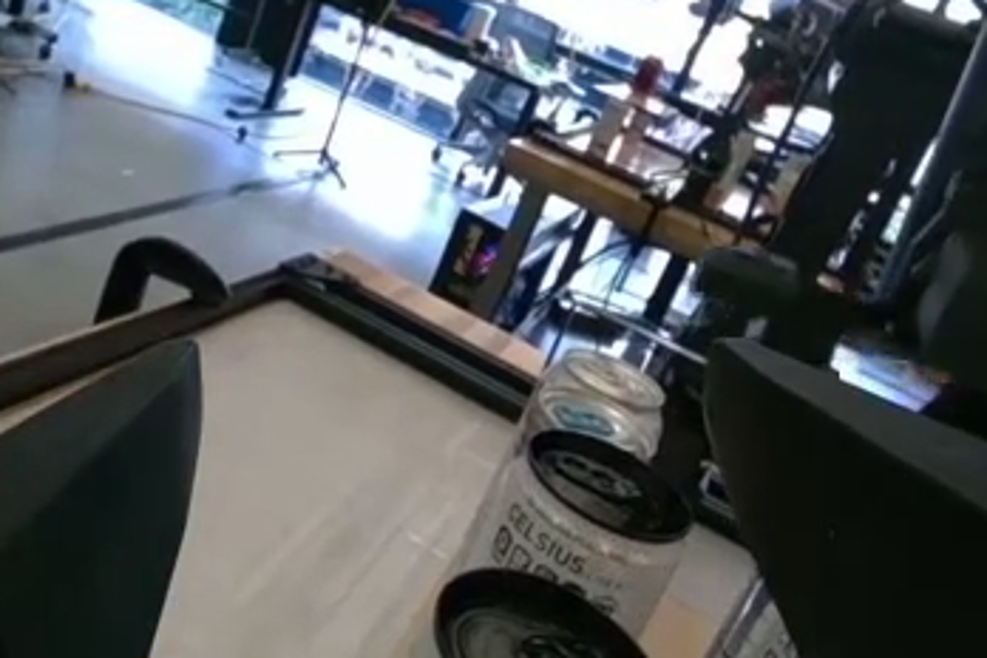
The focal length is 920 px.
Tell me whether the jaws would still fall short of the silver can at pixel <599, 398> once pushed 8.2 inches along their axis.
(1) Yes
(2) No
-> (1)
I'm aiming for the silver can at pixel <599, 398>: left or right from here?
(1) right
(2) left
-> (1)
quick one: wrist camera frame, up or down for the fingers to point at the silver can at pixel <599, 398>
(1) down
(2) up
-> (1)
